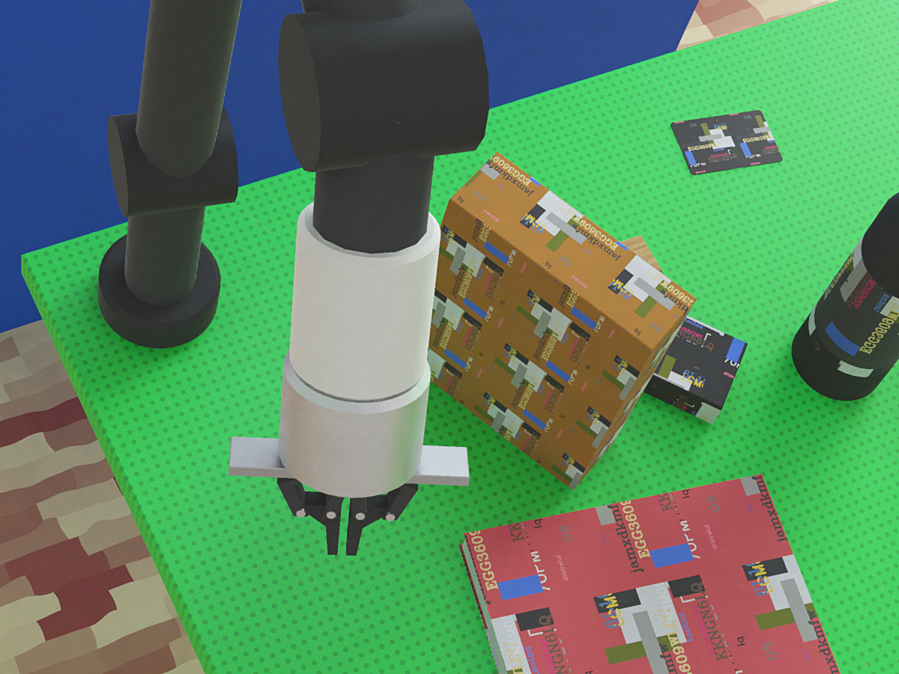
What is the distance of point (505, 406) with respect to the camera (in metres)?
1.381

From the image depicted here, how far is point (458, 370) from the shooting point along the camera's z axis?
1.388 meters

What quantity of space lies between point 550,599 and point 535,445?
0.121m

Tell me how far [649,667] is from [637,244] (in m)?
0.347

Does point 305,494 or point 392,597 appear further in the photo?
point 392,597

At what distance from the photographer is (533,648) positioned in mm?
1311

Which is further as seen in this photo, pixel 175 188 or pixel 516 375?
pixel 516 375

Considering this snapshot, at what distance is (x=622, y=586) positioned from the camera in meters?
1.348

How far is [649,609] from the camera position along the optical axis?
1342mm

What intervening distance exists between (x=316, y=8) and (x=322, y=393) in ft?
0.597

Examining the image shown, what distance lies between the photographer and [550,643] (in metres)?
1.315

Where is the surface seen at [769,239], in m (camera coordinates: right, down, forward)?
(0.262, -0.080, 1.550)

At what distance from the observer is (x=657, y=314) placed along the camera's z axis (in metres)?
1.234

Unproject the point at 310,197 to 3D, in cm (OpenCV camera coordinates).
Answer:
(-10.9, -11.0, 148.7)

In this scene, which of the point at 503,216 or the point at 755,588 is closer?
the point at 503,216

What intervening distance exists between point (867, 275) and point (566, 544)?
291 millimetres

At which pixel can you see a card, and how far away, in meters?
[726, 142], 1.591 meters

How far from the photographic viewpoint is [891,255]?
1.333 m
